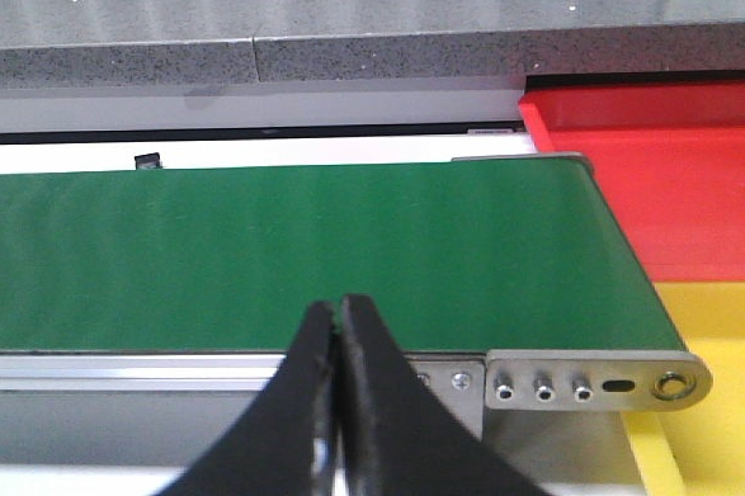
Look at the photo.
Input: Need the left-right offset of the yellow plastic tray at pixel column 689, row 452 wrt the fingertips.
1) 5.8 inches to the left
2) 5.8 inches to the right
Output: 2
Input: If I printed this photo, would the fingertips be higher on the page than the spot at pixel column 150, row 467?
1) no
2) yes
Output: 2
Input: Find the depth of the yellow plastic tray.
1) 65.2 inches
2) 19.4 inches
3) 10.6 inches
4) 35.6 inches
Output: 3
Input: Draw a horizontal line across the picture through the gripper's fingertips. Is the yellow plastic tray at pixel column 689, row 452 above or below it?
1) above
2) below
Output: 2
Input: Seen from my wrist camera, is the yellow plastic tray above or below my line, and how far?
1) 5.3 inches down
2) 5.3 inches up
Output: 1
